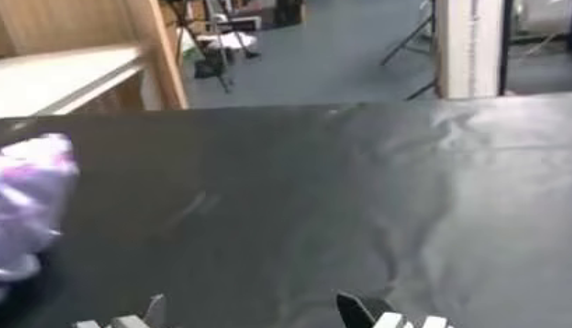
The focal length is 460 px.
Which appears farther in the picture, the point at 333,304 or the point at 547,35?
the point at 547,35

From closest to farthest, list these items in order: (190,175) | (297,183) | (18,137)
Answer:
(297,183)
(190,175)
(18,137)

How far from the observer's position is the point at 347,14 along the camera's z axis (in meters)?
5.08

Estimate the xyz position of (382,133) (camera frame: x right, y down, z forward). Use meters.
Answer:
(0.102, -0.032, 0.515)

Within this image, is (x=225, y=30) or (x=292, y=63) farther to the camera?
(x=225, y=30)

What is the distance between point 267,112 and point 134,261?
313mm

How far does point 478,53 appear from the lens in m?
1.20

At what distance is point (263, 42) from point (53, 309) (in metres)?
4.45

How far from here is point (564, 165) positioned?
1.348ft

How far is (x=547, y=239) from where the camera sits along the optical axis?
33.1 cm

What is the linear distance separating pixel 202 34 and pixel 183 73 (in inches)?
25.64

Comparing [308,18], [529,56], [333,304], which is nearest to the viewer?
[333,304]

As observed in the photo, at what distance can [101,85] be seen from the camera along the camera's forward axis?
1122 mm

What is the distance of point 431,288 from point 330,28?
4.56 meters

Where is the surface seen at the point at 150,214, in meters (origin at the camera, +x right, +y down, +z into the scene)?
(-0.132, 0.049, 0.432)

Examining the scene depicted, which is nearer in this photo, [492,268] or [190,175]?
[492,268]

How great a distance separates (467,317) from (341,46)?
12.816 ft

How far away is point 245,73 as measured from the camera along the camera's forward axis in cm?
377.1

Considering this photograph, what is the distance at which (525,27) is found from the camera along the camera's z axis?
10.942 ft

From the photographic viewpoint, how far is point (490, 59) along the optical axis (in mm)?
1199

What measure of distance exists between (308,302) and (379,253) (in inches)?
2.71

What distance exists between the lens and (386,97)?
9.385ft

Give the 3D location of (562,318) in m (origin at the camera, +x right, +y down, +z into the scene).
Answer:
(0.154, 0.087, 0.270)
